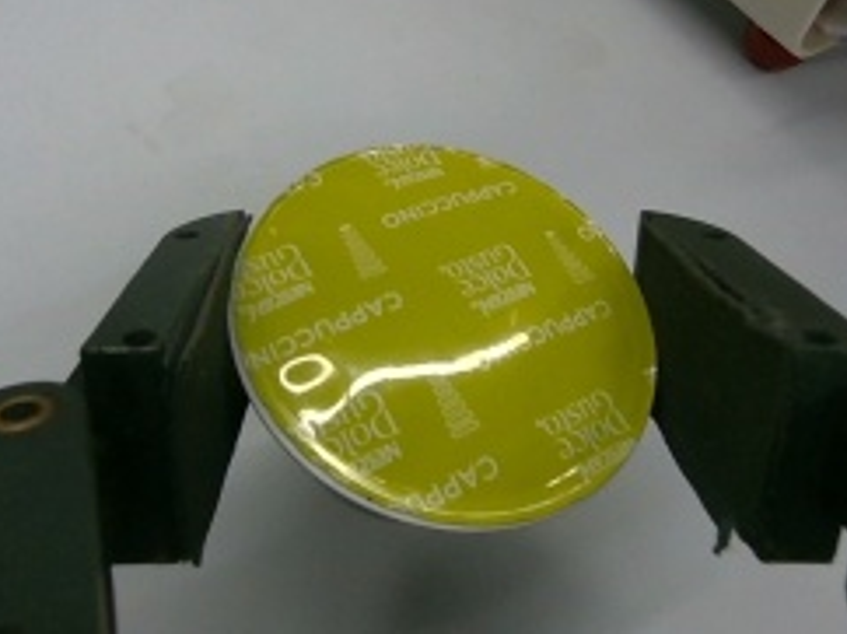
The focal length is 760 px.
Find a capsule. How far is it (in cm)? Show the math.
Location: (446, 334)
Edge pixels: (263, 217), (624, 458)
Size in pixels = sqrt((624 - 263)^2 + (458 - 217)^2) = 434 px
Physical size: about 5.0 cm
Distance from the camera = focal length * physical size / size in pixels = 760 * 5.0 / 434 = 8.8 cm
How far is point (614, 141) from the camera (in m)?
0.183
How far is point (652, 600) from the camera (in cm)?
12.3
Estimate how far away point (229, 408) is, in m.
0.089
